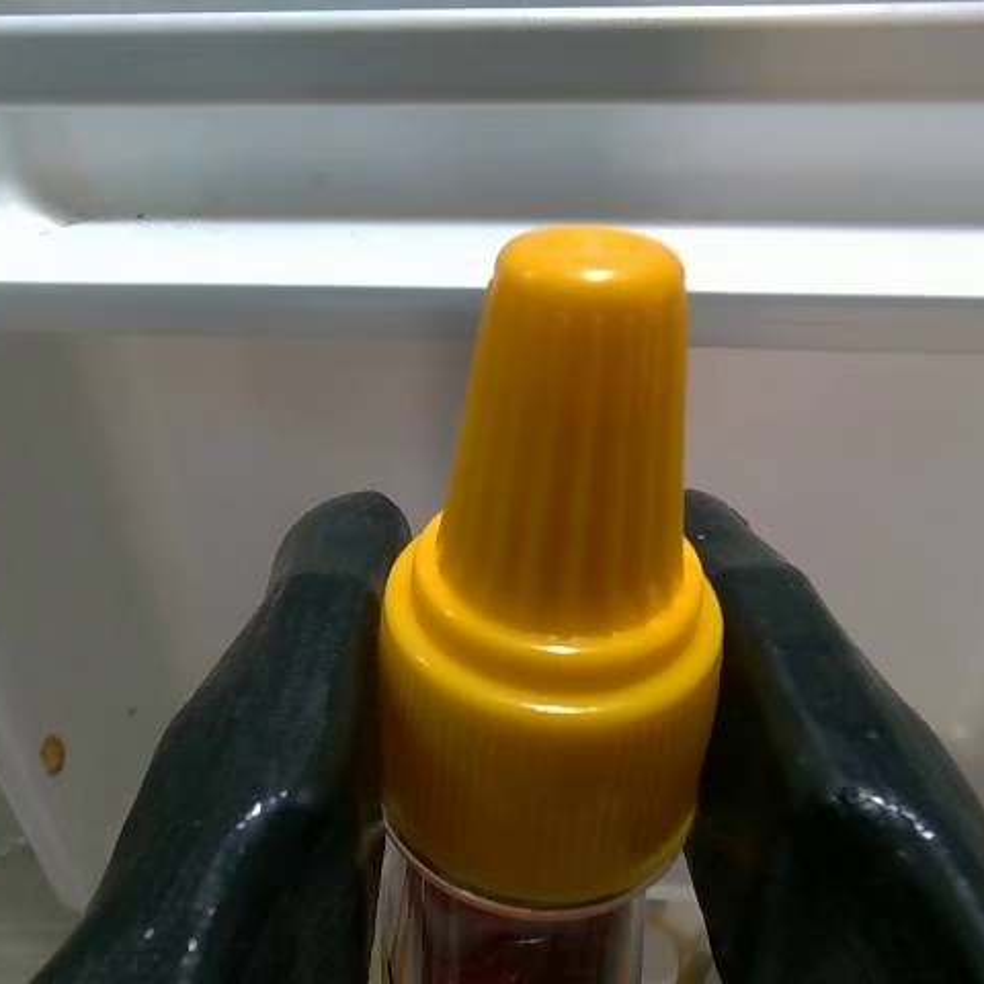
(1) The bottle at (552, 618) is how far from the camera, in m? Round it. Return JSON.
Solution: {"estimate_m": 0.06}
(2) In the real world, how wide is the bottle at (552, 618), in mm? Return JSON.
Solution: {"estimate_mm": 25}
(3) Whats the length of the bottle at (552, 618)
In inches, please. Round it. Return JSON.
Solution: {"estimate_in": 2}
